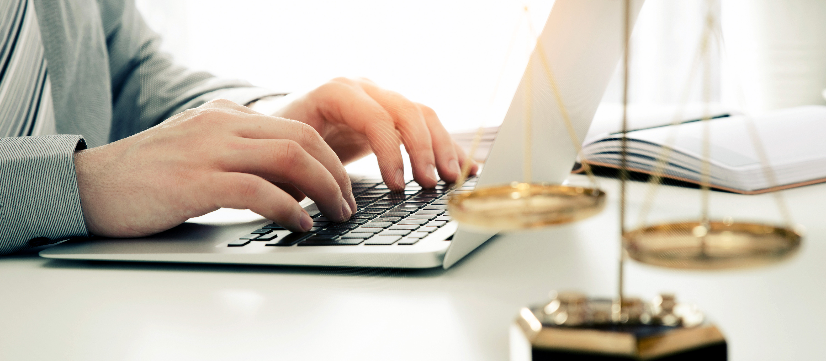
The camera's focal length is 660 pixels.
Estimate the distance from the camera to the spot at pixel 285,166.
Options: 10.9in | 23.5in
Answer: 23.5in
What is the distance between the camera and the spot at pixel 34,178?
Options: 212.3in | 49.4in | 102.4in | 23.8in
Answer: 23.8in
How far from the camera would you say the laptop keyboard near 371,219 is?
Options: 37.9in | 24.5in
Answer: 24.5in
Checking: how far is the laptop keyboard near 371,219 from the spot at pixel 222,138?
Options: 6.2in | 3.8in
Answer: 6.2in
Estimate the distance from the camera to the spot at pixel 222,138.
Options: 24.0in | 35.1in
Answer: 24.0in
